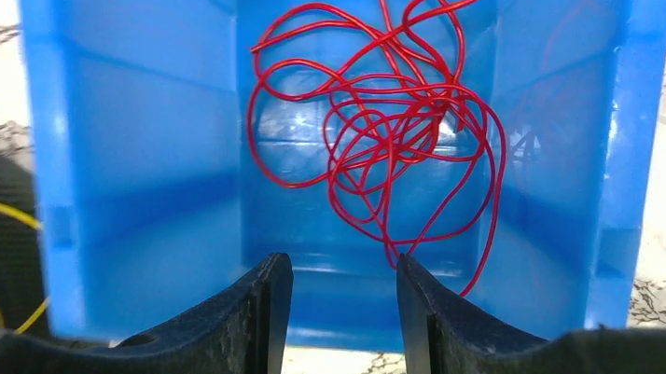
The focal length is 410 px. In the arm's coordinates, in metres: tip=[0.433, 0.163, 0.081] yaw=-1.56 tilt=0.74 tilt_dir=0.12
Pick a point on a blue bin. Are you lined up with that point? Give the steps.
Blue bin: pixel (166, 214)
Where the gripper would land if lowered straight down: (358, 231)
Offset right in the picture: about -0.064 m
Offset up in the picture: about 0.019 m
Picture right, in the arm's axes = (cos(yaw), sin(yaw)) = (cos(-1.56), sin(-1.56)) = (0.011, -1.000)
Picture up, in the arm's axes = (-sin(yaw), cos(yaw)) = (1.000, 0.011)
Move = offset right * picture right + offset up * picture up = -0.064 * (0.011, -1.000) + 0.019 * (1.000, 0.011) = (0.018, 0.064) m
Goal = tip + move = (0.433, 0.163) + (0.018, 0.064) = (0.451, 0.227) m
Length of the move = sqrt(0.018^2 + 0.064^2) = 0.066 m
Lined up (within 0.02 m)? 0.066 >= 0.02, so no
